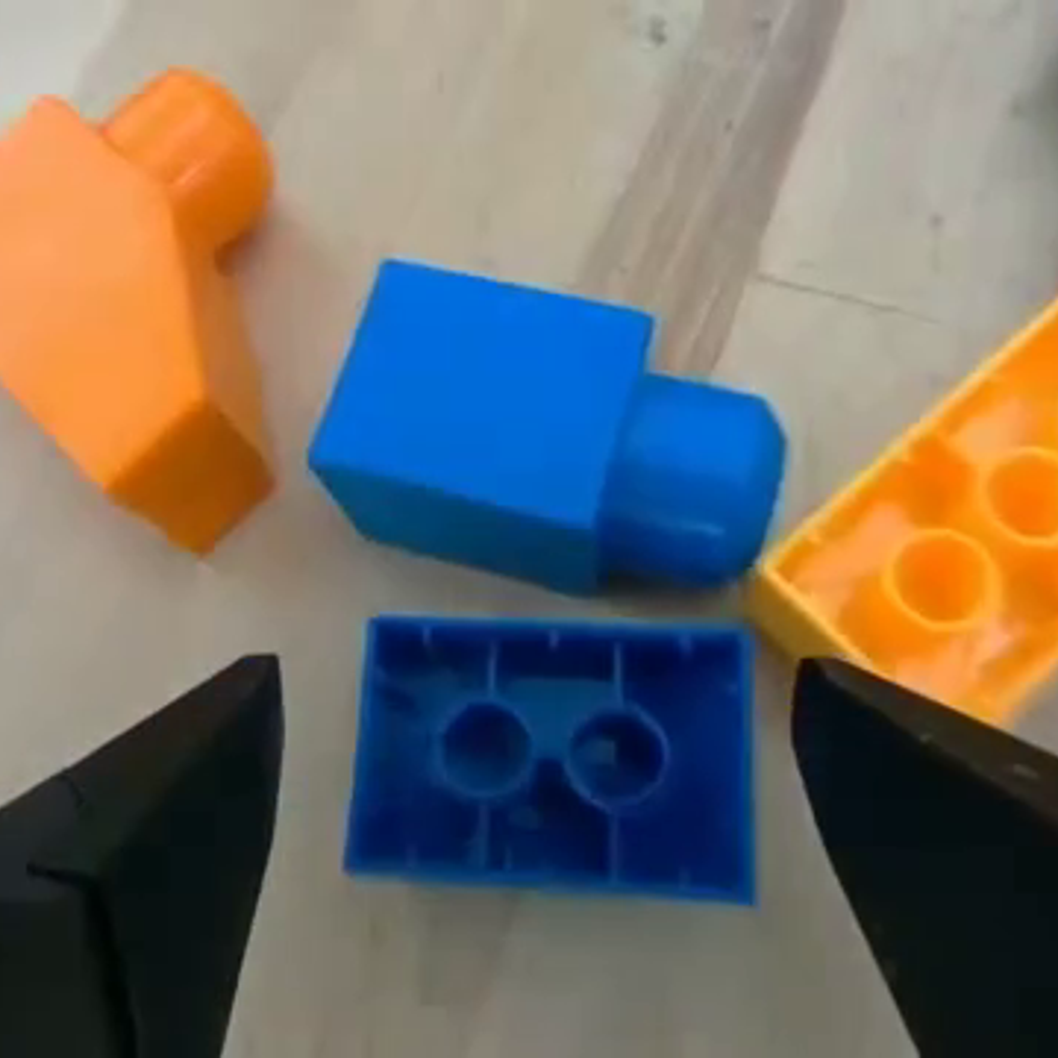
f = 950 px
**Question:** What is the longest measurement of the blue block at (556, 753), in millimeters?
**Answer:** It measures roughly 48 millimeters.

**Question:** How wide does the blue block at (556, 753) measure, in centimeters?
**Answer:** About 3.1 centimeters, judging by the image.

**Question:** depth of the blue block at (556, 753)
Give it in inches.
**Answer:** The blue block at (556, 753) sits about 4.5 inches away.

